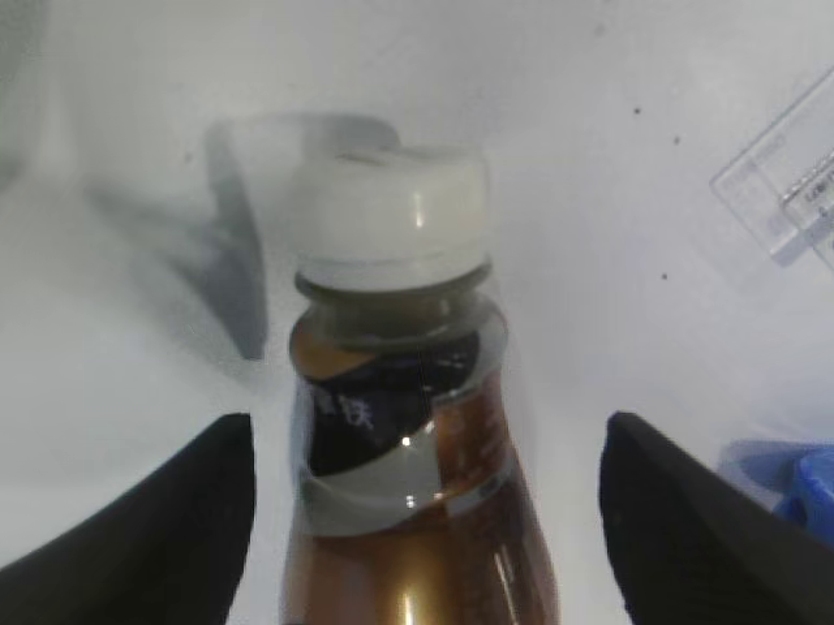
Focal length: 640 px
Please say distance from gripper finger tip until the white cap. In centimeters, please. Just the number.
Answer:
5.1
